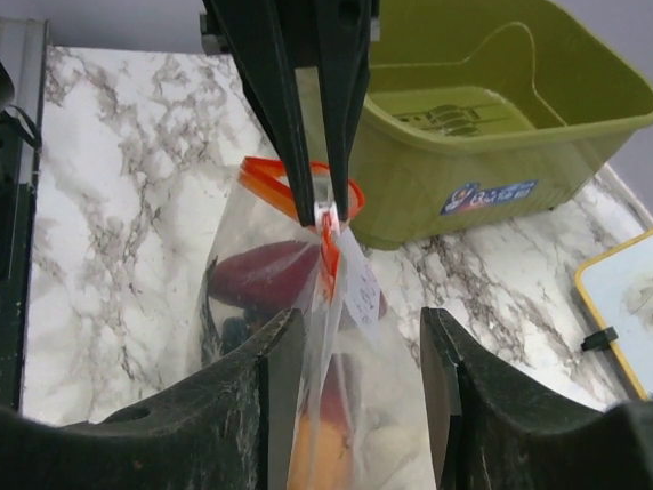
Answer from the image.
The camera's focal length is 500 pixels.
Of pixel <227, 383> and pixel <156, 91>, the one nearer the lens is pixel <227, 383>.
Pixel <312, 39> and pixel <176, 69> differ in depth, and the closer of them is pixel <312, 39>.
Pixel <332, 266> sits 19.0cm from the camera.
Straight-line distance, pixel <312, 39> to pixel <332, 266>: 8.3cm.
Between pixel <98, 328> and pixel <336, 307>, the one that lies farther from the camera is pixel <98, 328>.
